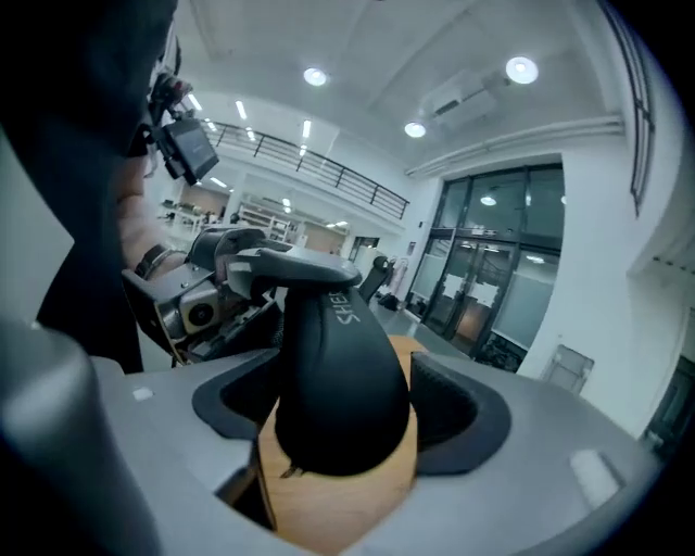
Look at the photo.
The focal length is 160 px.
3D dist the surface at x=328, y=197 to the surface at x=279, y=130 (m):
2.32
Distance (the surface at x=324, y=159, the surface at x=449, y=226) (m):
3.74
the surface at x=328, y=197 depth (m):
4.22
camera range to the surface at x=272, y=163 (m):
3.57
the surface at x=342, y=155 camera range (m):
3.97
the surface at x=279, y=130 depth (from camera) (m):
3.40
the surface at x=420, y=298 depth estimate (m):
4.18
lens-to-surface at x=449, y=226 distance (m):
3.77
